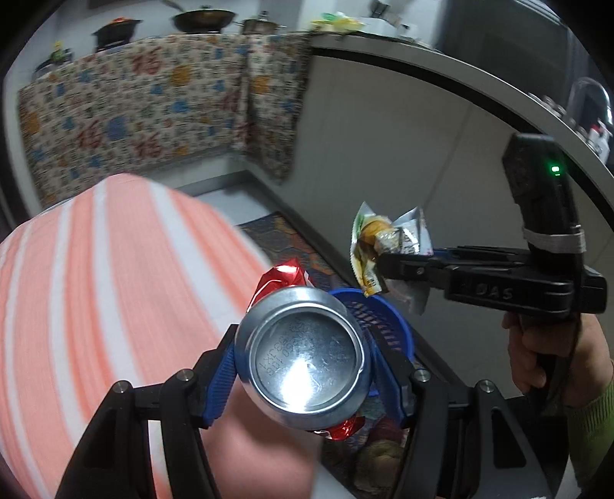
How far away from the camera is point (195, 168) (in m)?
0.936

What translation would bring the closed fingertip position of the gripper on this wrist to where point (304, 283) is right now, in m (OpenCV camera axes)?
(0.001, -0.025, -0.004)

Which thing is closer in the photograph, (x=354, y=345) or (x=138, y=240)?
(x=354, y=345)

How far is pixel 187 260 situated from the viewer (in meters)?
0.239

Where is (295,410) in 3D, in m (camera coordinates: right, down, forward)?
(-0.003, 0.058, 0.081)

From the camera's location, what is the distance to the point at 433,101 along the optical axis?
1.176ft

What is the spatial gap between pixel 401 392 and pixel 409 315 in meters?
0.670

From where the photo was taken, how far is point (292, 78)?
603 millimetres

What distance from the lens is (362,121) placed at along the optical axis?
1.739 ft

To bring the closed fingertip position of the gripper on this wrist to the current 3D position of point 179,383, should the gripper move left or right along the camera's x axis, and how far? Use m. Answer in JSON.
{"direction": "left", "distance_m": 0.041}

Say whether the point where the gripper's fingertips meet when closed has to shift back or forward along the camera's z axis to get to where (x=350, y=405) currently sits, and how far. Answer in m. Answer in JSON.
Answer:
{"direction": "back", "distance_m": 0.047}

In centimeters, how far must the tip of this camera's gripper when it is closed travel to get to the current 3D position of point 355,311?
46.6

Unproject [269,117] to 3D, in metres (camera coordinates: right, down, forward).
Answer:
(-0.122, -0.549, 0.744)

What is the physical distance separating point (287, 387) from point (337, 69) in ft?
2.450

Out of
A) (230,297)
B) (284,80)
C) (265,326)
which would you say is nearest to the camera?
(265,326)

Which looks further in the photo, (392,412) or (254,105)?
(254,105)

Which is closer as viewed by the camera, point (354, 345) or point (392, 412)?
point (392, 412)

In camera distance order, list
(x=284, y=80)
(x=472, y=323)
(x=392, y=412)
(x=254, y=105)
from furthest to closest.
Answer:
(x=254, y=105) > (x=284, y=80) > (x=472, y=323) > (x=392, y=412)

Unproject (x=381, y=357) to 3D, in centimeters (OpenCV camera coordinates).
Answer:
(3.1, 3.7, 8.4)

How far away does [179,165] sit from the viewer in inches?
34.05

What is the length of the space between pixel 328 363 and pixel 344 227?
69.8cm

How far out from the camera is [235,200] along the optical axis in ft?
3.622

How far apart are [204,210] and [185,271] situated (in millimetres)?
114

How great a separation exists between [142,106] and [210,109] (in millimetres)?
289

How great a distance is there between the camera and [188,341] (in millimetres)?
185

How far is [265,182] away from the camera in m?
1.037

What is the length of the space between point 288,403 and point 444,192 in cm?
53.2
